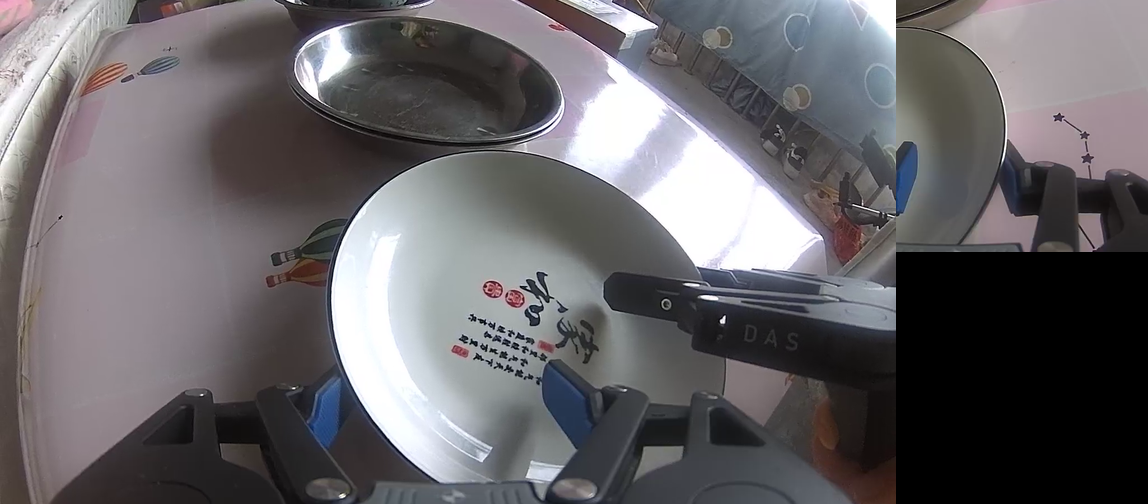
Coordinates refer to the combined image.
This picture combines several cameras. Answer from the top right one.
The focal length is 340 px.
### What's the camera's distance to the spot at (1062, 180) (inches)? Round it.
~4 inches

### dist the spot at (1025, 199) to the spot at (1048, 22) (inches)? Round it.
~7 inches

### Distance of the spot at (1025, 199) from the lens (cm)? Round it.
~10 centimeters

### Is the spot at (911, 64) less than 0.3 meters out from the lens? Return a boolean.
true

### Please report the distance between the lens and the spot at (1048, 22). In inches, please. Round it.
~9 inches

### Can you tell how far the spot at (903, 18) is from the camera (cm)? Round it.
~20 centimeters

